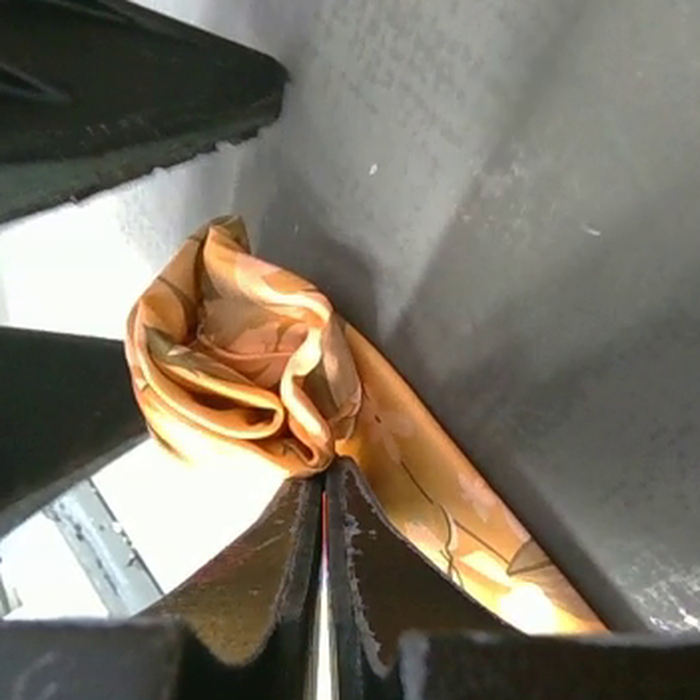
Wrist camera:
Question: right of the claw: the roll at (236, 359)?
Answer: no

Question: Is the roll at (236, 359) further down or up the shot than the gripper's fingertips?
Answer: up

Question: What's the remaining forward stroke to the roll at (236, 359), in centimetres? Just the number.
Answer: 0.8

